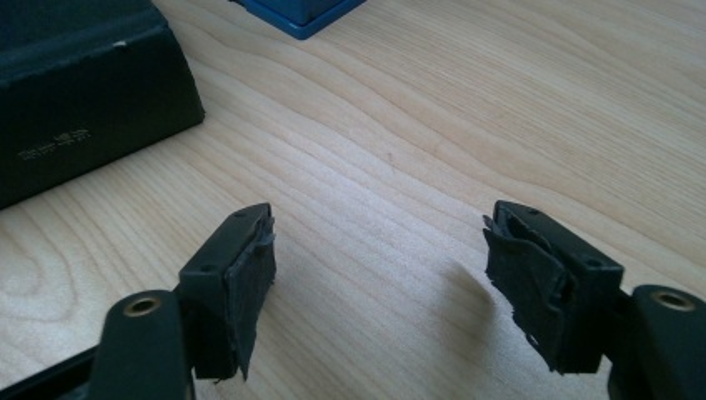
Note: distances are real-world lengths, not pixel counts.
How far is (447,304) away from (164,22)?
0.119m

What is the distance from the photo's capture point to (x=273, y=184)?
0.125m

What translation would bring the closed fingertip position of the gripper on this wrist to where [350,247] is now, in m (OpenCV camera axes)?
(-0.009, 0.008, 0.002)

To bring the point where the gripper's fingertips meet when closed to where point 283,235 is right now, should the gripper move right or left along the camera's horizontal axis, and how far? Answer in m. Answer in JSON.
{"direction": "left", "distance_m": 0.031}

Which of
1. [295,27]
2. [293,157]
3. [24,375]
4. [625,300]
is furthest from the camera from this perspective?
[295,27]

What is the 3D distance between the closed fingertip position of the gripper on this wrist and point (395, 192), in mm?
17

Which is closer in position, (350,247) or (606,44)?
(350,247)

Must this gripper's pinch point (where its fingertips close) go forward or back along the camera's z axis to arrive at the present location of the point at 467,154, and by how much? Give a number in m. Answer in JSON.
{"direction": "forward", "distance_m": 0.025}

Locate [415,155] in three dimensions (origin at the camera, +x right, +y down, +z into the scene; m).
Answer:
(0.023, -0.016, 0.135)

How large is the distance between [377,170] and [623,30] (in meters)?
0.164

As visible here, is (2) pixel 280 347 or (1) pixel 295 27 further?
(1) pixel 295 27

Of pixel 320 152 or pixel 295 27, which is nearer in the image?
pixel 320 152

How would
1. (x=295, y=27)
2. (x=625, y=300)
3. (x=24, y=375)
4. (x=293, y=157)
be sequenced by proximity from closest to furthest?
(x=625, y=300) < (x=24, y=375) < (x=293, y=157) < (x=295, y=27)

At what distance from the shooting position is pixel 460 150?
5.42 inches

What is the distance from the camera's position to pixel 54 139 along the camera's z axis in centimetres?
10.8

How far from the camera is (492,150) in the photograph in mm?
139

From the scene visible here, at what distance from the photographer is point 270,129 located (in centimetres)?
13.9

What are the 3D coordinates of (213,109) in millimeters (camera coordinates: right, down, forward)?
(-55, -36, 143)

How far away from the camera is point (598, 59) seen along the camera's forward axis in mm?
173

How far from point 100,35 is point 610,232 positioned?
0.563 ft

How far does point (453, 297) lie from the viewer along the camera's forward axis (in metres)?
0.107

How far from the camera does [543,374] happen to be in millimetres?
97

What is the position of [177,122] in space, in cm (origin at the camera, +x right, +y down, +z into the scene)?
(-6.3, -2.8, 13.0)

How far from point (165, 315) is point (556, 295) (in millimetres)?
67

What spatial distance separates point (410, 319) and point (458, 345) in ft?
0.048

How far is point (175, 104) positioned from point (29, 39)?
0.130 feet

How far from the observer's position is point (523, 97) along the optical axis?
15.6 centimetres
